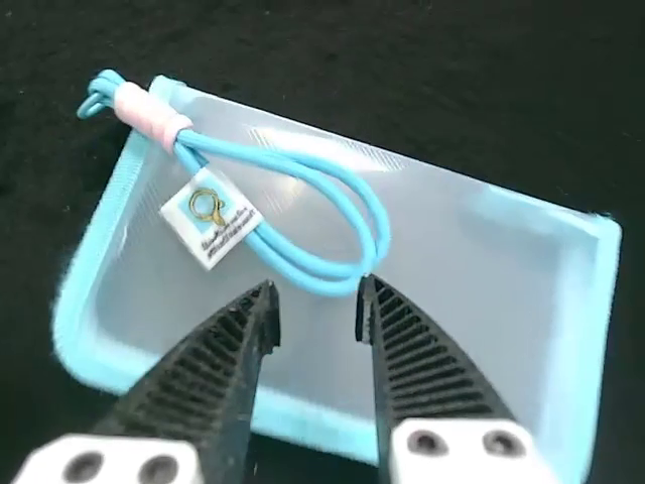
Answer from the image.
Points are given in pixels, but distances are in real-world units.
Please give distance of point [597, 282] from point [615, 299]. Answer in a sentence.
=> Taking depth into account, point [597, 282] and point [615, 299] are 1.5 cm apart.
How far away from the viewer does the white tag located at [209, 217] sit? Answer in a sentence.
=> The white tag located at [209, 217] has a depth from the camera of 17.5 cm.
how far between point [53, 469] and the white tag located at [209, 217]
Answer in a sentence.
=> distance from point [53, 469] to the white tag located at [209, 217] is roughly 11.3 cm
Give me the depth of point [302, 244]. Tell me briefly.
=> Point [302, 244] is at a depth of 20.7 cm.
